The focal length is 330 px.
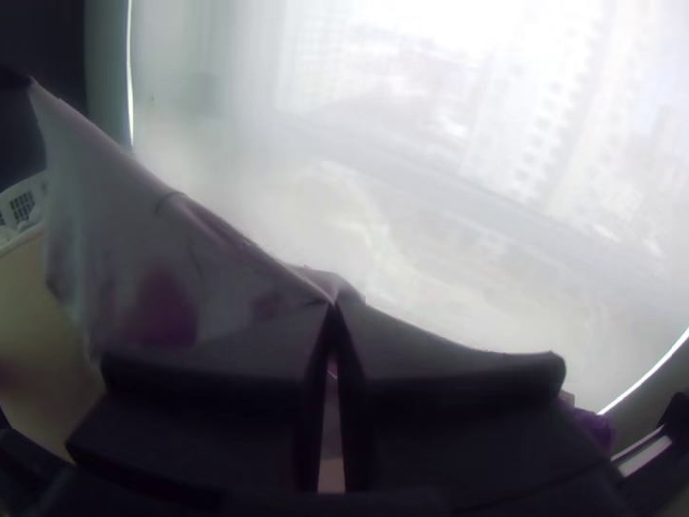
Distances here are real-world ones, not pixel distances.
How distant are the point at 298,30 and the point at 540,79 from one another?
1.677 feet

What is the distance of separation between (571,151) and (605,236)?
19.7 cm

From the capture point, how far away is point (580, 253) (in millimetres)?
574

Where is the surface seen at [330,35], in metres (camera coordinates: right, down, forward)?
(-0.027, -0.458, 0.568)

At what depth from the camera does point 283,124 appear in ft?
2.43

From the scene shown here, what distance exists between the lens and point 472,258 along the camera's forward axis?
713mm

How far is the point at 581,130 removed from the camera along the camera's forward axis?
45.8 centimetres

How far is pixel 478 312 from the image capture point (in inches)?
30.18

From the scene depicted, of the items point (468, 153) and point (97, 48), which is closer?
point (468, 153)

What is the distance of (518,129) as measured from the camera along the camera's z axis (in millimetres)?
525

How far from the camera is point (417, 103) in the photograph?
23.17 inches

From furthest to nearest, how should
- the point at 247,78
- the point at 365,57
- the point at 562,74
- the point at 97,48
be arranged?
the point at 97,48 > the point at 247,78 > the point at 365,57 > the point at 562,74

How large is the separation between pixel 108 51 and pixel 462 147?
1.37m

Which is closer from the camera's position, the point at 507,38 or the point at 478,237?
the point at 507,38

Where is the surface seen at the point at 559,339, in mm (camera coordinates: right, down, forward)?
(538, 220, 685)

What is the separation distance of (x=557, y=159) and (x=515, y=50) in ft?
0.72

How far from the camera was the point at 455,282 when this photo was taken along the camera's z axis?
2.493ft

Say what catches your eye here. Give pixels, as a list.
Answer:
- shirt (135, 248)
